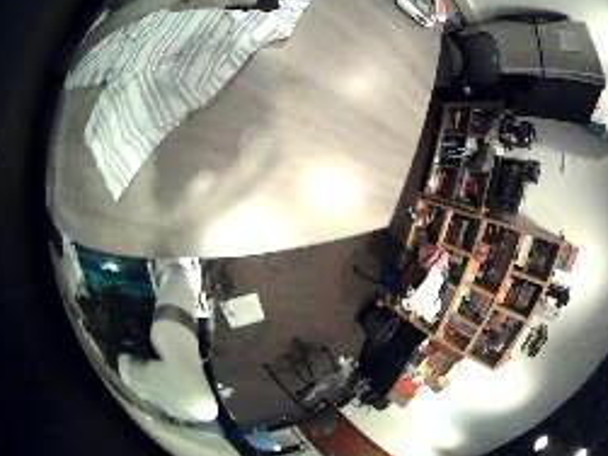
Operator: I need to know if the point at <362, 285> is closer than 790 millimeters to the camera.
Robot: No.
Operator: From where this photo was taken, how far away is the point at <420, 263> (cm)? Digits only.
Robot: 120.8
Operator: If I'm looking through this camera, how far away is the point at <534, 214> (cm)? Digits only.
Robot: 76.3
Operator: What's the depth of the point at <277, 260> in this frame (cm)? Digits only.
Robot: 137.6
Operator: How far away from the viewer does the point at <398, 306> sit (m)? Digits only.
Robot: 1.997
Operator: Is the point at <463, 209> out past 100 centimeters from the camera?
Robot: Yes.
